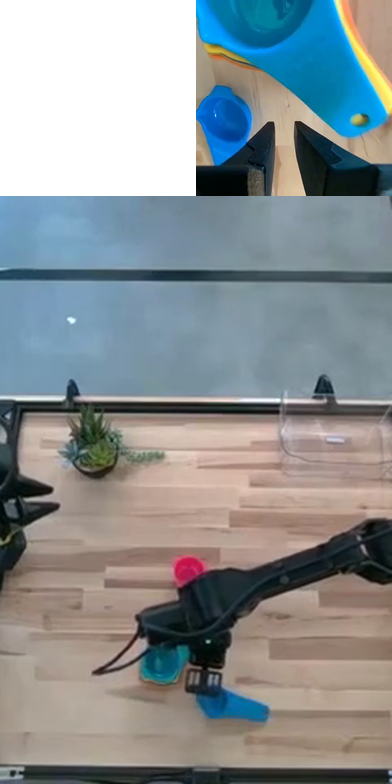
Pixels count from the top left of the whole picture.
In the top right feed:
What's the approach distance from the fingertips to the lone blue cup @ column 223, row 120? Use cm.
=> Approx. 6.8 cm.
Am I to the right of the lone blue cup @ column 223, row 120, meaning I should slide left? Yes or no?
=> Yes.
